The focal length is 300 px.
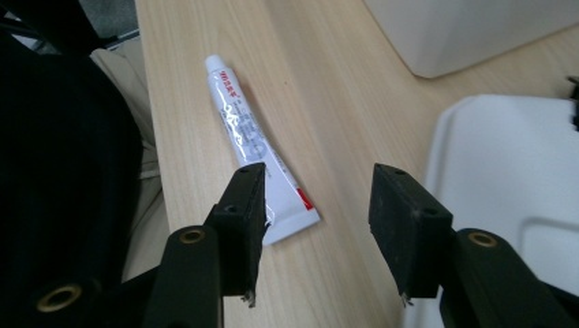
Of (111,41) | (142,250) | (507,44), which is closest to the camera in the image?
(507,44)

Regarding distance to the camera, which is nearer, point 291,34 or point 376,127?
point 376,127

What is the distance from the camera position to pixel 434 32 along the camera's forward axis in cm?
14.6

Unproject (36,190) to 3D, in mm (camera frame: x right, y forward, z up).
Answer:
(-200, 233, -21)

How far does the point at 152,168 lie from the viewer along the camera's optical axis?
317 mm

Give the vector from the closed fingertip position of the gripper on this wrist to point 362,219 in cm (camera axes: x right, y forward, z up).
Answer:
(3.2, 5.5, -2.5)

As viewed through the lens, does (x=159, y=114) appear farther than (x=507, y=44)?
Yes

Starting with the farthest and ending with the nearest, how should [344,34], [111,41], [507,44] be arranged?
[111,41] → [344,34] → [507,44]

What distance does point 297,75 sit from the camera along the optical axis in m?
0.209

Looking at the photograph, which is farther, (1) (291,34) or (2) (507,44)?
(1) (291,34)

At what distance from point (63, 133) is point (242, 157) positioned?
0.202 meters

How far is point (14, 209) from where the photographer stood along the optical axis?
219 mm

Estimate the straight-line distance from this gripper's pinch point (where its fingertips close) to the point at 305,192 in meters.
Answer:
0.067

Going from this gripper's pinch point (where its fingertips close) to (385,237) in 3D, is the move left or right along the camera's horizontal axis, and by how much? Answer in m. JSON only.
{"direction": "right", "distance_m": 0.021}

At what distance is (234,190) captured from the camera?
0.085 metres

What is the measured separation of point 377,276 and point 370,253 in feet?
0.040

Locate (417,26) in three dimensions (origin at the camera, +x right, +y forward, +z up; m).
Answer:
(0.067, 0.155, 0.072)

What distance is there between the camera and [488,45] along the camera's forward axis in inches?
6.47

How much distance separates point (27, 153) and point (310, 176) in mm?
235

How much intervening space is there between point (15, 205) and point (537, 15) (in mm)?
355

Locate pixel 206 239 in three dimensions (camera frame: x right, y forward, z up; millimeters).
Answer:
(-19, 67, -17)

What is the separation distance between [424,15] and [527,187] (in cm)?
9.4

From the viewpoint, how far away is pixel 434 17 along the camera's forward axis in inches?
5.43

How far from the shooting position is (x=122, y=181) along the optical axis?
0.920 ft

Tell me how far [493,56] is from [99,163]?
327 mm

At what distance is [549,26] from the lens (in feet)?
0.550

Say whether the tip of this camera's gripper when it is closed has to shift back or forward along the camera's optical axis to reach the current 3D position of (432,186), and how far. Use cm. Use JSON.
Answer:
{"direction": "forward", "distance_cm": 3.9}
